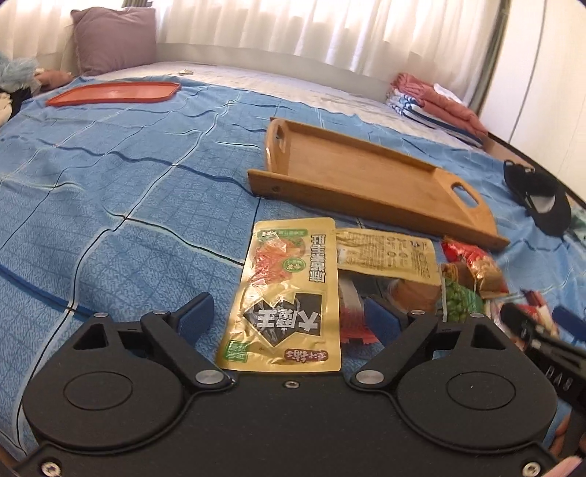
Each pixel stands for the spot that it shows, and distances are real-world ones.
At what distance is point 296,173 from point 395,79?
63.80 inches

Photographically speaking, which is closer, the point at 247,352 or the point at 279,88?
the point at 247,352

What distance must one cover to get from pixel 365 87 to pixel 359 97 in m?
0.13

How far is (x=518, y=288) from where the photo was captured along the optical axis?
0.26 m

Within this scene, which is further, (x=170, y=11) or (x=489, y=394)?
(x=170, y=11)

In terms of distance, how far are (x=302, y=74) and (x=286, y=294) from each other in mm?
1656

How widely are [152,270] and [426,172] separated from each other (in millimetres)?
514

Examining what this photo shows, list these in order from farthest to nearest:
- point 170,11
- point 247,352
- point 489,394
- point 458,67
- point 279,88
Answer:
point 458,67 > point 170,11 > point 279,88 > point 247,352 > point 489,394

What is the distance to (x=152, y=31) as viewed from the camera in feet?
3.76

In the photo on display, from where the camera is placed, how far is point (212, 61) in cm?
140.8

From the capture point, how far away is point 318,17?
1.25m

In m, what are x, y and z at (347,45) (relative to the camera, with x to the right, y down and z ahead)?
(0.335, -1.116, 1.349)

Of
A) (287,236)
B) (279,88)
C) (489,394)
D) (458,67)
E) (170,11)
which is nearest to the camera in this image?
(489,394)

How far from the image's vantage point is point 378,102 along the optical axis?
1.56 m

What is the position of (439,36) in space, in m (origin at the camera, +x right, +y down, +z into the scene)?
(0.976, -1.282, 1.268)

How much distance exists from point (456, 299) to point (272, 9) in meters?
1.73

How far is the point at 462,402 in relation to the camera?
0.142ft

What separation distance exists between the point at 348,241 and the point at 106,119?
45.6 cm

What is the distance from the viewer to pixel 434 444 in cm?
3.5

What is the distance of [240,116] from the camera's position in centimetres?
48.1

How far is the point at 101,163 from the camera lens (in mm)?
257

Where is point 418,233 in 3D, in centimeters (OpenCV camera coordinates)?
(15.0, 0.2, 30.1)

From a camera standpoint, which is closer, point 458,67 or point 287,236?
point 287,236
